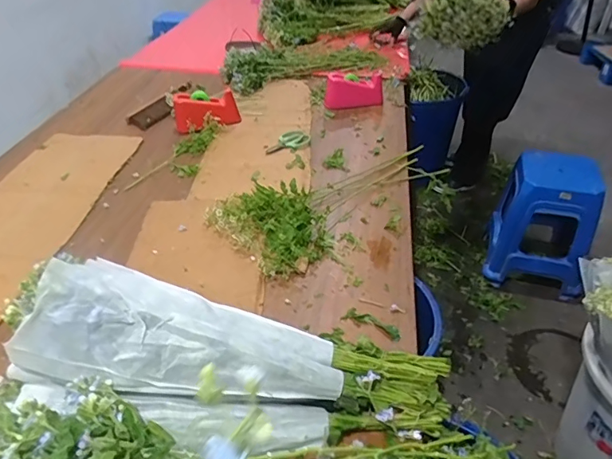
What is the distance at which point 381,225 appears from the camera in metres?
1.096

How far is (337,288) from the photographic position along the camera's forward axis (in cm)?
94.7

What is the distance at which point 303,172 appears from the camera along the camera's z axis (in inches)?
49.60

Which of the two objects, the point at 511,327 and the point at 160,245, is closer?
the point at 160,245

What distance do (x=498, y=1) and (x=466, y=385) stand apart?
125.0 centimetres

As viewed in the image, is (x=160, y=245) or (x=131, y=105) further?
(x=131, y=105)

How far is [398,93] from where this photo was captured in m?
1.614

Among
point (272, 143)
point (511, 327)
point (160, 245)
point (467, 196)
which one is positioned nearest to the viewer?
point (160, 245)

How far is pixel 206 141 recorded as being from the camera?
4.513 ft

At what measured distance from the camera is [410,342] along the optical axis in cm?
82.9

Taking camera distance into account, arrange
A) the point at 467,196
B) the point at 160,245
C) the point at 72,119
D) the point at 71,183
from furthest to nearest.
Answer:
the point at 467,196 → the point at 72,119 → the point at 71,183 → the point at 160,245

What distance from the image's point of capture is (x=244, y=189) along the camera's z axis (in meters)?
1.247

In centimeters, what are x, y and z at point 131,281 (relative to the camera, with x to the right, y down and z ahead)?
(-29.5, 8.8, 77.9)

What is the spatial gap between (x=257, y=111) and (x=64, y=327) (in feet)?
3.492

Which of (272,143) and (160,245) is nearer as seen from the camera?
(160,245)

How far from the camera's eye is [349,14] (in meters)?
2.242

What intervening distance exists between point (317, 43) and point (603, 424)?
174.7 cm

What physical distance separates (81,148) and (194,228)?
22.64 inches

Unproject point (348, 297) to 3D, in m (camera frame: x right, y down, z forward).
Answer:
(0.086, 0.137, 0.928)

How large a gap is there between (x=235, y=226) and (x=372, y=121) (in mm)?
718

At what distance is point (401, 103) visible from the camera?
1.565m

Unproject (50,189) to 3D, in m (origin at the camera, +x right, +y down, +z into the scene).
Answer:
(-0.680, -0.107, 1.231)

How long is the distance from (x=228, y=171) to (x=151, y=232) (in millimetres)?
323
